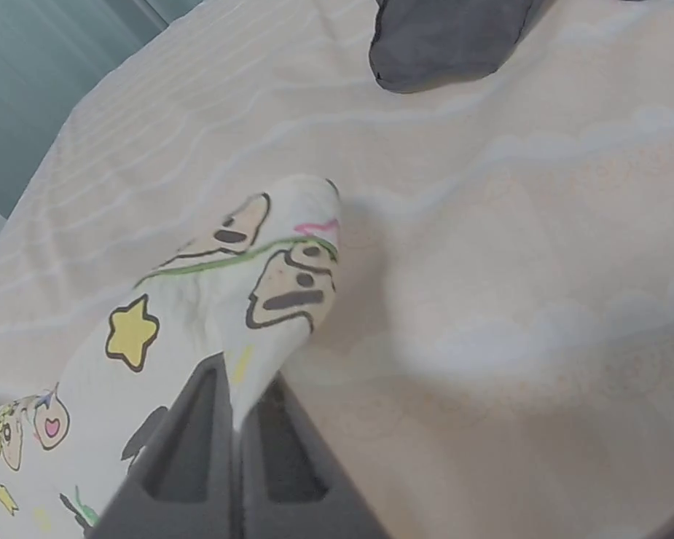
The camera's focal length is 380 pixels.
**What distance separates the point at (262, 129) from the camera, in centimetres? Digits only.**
30.8

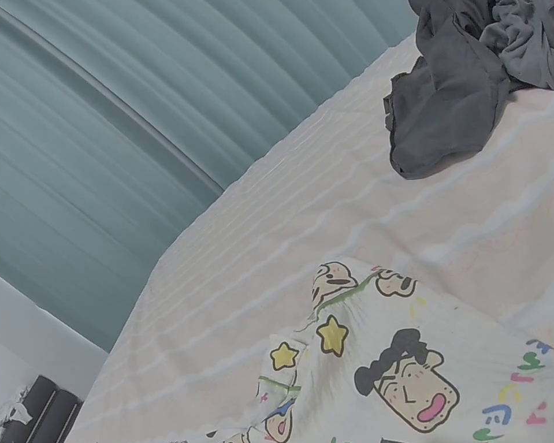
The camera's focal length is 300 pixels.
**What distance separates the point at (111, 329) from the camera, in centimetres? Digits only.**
190.0

